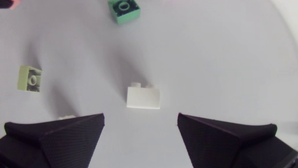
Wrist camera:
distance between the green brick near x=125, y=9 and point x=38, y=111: 0.180 meters
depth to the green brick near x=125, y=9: 0.141 meters
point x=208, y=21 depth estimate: 0.178 meters
